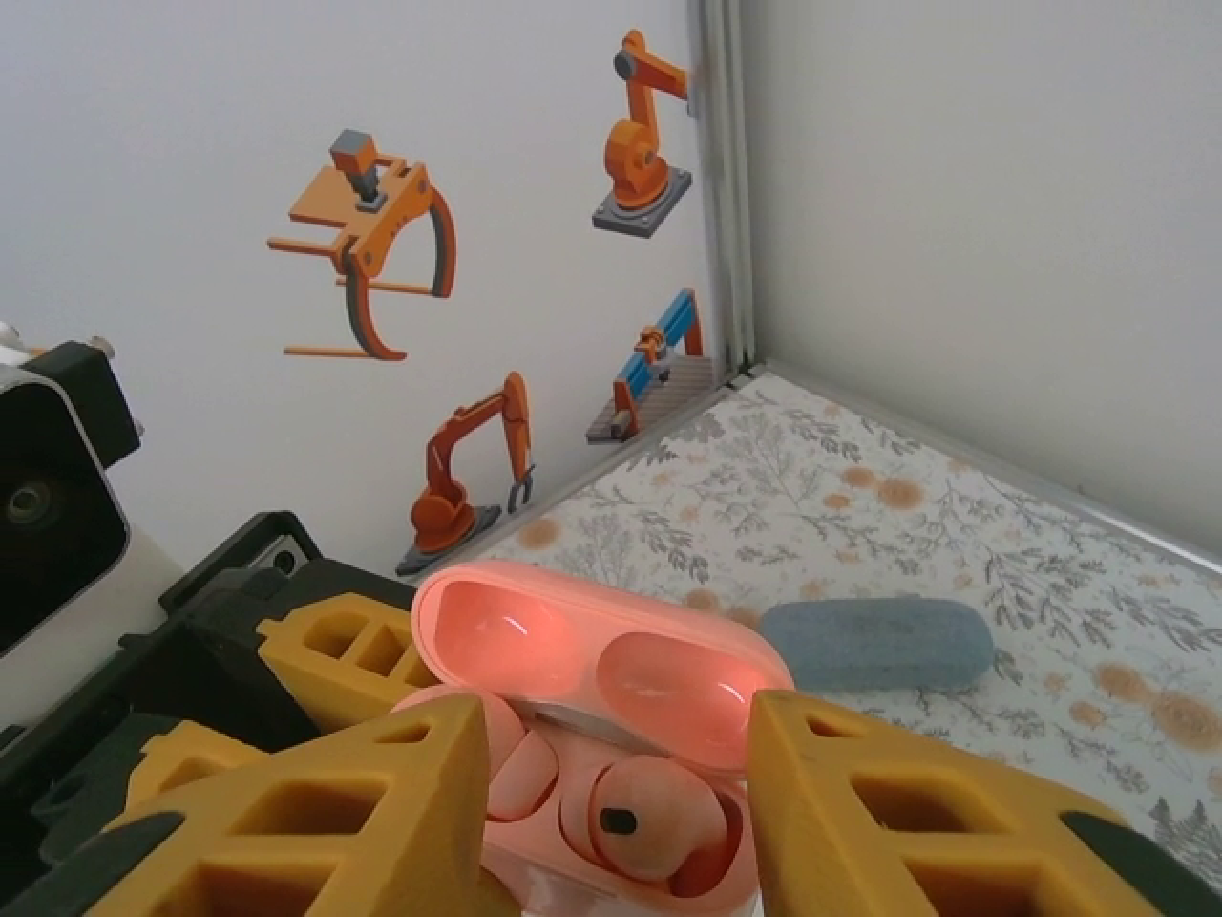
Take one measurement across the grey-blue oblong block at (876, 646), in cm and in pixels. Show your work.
True size ≈ 6.1 cm
Endpoints: (875, 601), (877, 688)
Apparent size = √((877 - 875)² + (688 - 601)²) = 87 px
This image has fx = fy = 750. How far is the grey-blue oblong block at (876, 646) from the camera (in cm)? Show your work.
Depth = focal length × true size / apparent size = 750 × 6.1 / 87 = 52.6 cm
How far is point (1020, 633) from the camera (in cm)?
54.7
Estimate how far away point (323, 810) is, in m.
0.073
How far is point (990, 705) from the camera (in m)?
0.508
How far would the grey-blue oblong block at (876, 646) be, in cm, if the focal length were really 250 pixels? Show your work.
Depth = focal length × true size / apparent size = 250 × 6.1 / 87 = 17.5 cm
